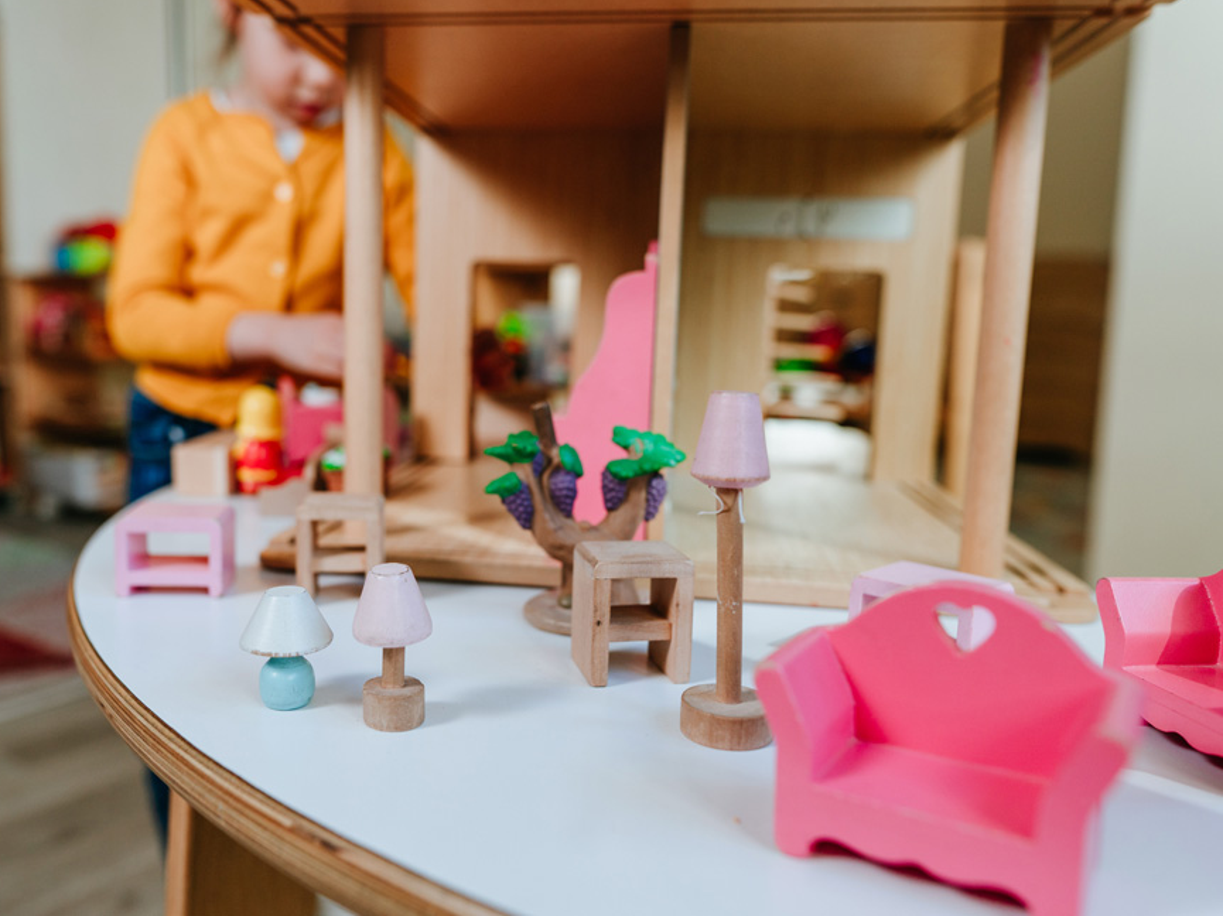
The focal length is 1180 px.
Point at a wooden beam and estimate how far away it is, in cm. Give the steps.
Pixel: (1005, 294)
Edges: (980, 574), (1031, 19)
Apparent size = sqrt((1031 - 980)**2 + (574 - 19)**2) = 557 px
Physical size ~ 25.9 cm
Depth = focal length * physical size / apparent size = 1180 * 25.9 / 557 = 54.9 cm
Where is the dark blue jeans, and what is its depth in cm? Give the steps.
Pixel: (150, 478)
Edges: (154, 402), (163, 843)
Apparent size = sqrt((163 - 154)**2 + (843 - 402)**2) = 441 px
Physical size ~ 34.8 cm
Depth = focal length * physical size / apparent size = 1180 * 34.8 / 441 = 93.1 cm
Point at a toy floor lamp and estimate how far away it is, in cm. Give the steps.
Pixel: (727, 479)
Edges: (724, 748), (733, 392)
Apparent size = sqrt((733 - 724)**2 + (748 - 392)**2) = 356 px
Physical size ~ 13.0 cm
Depth = focal length * physical size / apparent size = 1180 * 13.0 / 356 = 43.1 cm
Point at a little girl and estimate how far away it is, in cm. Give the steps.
Pixel: (238, 253)
Edges: (164, 836), (294, 44)
Apparent size = sqrt((294 - 164)**2 + (836 - 44)**2) = 803 px
Physical size ~ 61.6 cm
Depth = focal length * physical size / apparent size = 1180 * 61.6 / 803 = 90.5 cm
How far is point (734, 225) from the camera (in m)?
0.815
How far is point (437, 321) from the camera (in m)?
0.873
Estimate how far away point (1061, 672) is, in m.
0.368
